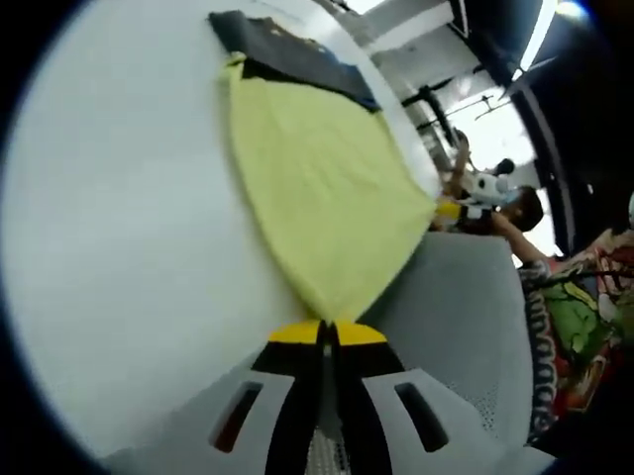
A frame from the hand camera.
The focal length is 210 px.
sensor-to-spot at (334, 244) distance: 17 centimetres
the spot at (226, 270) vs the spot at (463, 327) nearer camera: the spot at (226, 270)
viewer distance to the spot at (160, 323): 7 centimetres
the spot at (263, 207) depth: 13 centimetres
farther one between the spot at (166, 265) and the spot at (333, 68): the spot at (333, 68)
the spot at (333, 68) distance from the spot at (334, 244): 32 centimetres
